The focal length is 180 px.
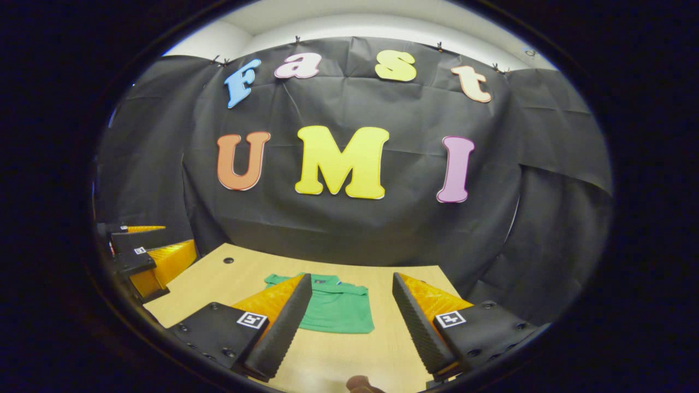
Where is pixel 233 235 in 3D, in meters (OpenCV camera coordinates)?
(-0.621, 0.207, 0.765)

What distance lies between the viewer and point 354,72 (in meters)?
0.585

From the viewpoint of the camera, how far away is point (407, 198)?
2.183 ft

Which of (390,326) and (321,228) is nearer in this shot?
(390,326)

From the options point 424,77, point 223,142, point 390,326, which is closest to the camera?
point 390,326

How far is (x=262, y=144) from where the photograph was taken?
0.667 m

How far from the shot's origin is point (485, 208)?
25.48 inches

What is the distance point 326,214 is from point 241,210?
0.425 metres

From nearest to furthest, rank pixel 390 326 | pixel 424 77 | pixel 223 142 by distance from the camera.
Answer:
pixel 390 326, pixel 424 77, pixel 223 142

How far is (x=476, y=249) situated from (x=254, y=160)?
3.850ft

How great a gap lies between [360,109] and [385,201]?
437 millimetres

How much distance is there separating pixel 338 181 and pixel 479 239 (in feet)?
2.461

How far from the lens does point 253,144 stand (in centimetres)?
66.6

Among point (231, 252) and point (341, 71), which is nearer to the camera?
point (341, 71)

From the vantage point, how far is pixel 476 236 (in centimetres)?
67.9

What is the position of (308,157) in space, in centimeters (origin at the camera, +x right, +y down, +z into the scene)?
(-16.7, -19.7, 66.3)

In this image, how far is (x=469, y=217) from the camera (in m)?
0.666

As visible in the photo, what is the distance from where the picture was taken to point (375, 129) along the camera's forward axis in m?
0.626

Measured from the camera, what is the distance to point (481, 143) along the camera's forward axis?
0.588 meters

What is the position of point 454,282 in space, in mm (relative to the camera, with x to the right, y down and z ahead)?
(582, 515, 752)

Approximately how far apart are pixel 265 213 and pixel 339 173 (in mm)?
389

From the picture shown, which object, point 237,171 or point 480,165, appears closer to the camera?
point 480,165

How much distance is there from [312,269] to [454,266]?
0.708 metres
